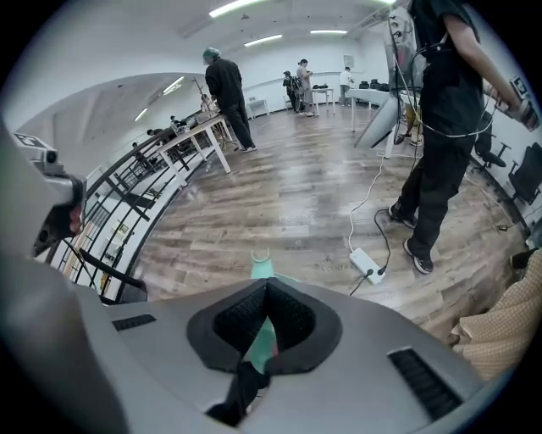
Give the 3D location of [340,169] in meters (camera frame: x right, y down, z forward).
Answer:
(0.762, -0.474, 1.223)

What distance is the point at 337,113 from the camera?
120.58 inches

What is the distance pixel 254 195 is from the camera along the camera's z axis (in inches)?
50.68

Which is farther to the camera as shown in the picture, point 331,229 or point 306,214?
point 306,214

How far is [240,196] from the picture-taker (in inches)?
52.49

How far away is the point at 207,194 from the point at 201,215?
375 millimetres

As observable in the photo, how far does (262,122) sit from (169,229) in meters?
4.430

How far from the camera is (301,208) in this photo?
102.3 centimetres

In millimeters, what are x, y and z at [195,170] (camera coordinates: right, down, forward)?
(-1490, -884, 2319)

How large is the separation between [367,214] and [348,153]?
3.290 feet

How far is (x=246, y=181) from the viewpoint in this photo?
1504 millimetres

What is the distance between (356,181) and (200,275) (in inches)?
61.55

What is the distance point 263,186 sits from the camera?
4.407 feet

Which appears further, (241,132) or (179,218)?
(241,132)

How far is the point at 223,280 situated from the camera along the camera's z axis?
78.0cm

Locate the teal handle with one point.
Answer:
[262, 264]

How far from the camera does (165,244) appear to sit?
3.789 feet

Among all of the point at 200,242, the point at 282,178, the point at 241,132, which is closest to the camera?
the point at 200,242
